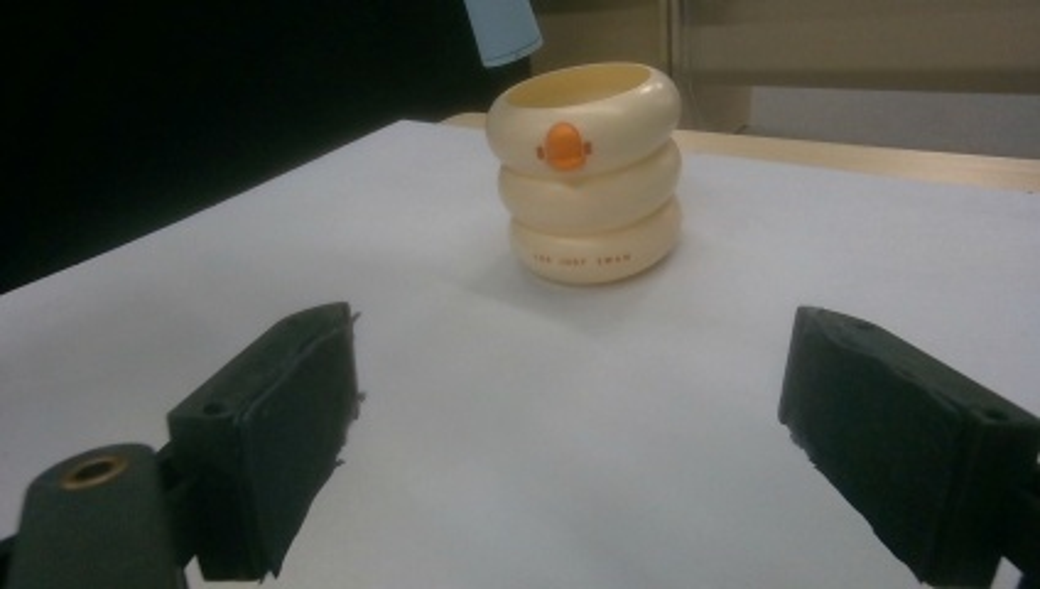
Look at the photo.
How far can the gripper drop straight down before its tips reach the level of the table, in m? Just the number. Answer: 0.11
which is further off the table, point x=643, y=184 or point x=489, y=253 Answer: point x=643, y=184
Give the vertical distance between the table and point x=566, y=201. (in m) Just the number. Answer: 0.06
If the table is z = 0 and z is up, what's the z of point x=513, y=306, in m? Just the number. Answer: 0.00
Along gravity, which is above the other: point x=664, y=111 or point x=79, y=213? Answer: point x=664, y=111
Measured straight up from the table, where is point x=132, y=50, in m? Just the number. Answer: 0.14
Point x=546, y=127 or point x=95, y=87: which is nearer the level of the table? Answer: point x=546, y=127
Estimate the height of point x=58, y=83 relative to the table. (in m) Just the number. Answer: 0.13
